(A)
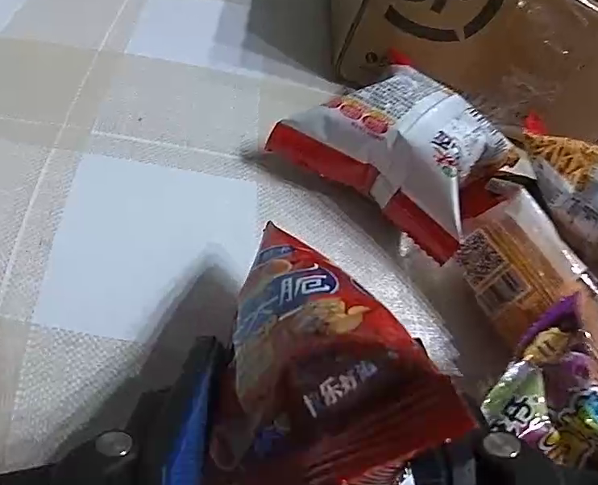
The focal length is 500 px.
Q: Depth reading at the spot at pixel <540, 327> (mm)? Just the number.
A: 165
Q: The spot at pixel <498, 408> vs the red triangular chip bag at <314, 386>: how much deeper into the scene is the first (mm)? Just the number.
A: 59
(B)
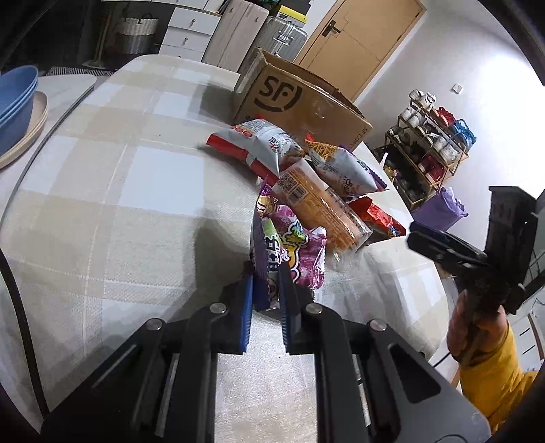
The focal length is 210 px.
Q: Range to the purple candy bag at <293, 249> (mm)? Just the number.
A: 135
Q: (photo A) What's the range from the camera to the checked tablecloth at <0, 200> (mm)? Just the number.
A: 173
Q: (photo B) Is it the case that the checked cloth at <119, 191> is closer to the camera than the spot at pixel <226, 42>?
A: yes
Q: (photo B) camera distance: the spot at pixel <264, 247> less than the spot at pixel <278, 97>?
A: yes
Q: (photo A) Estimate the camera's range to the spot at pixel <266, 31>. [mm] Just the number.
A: 302
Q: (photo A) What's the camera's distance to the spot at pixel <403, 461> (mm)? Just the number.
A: 81
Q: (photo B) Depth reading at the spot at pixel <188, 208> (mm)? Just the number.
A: 186
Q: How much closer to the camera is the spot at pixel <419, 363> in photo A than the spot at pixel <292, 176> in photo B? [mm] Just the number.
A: 147
